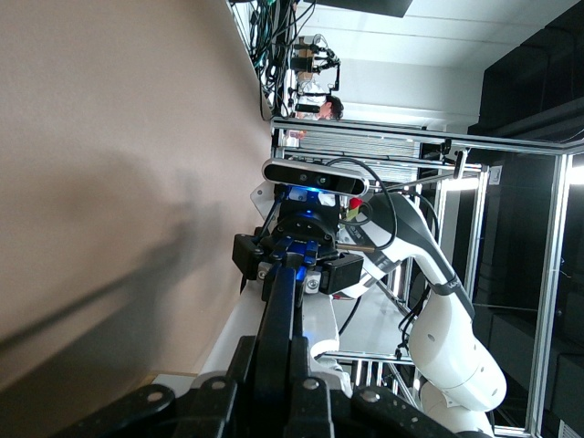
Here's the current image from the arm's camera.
How far does the camera sit from the point at x=373, y=235 in centimetres?
54.2 cm

With the point at x=311, y=268 as zero, what's the depth of the point at x=172, y=181 in centimetres?
13.4 cm

Depth reading at the point at x=172, y=107 in centimetres?
39.9 cm

Which one's further back, the point at x=208, y=98 or the point at x=329, y=186?
the point at x=208, y=98

Guess how far the point at x=188, y=380 is from the lens. In centimetres, please.
39.6 cm

What is the Euclidean distance between the point at x=172, y=107 and the point at x=188, y=380 in centimetres?
30.9 cm

Roughly how far is the point at x=373, y=235 from the point at x=172, y=181 in the actual scene in centimetres?
30.1 cm

